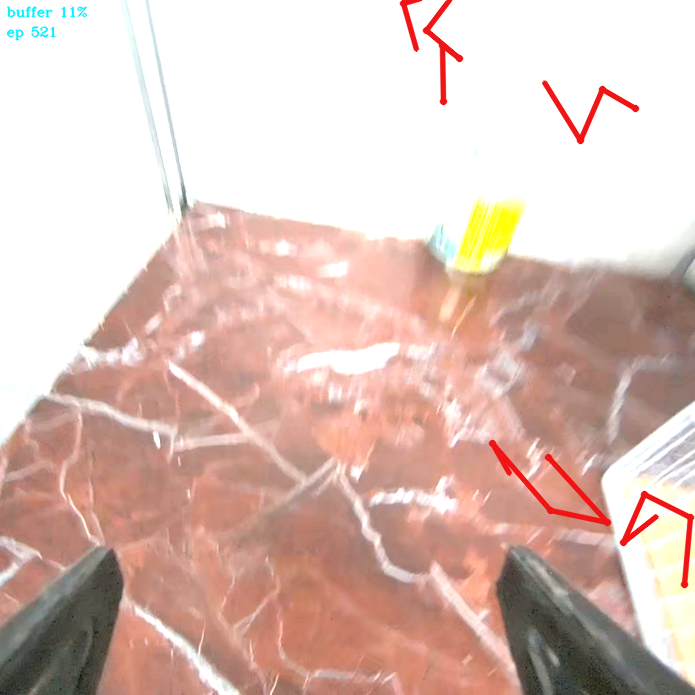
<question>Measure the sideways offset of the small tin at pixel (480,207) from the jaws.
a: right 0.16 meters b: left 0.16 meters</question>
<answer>a</answer>
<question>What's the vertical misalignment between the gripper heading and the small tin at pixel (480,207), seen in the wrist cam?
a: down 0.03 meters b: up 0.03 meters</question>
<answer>b</answer>
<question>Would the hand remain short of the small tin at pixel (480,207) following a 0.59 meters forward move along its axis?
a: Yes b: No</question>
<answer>b</answer>
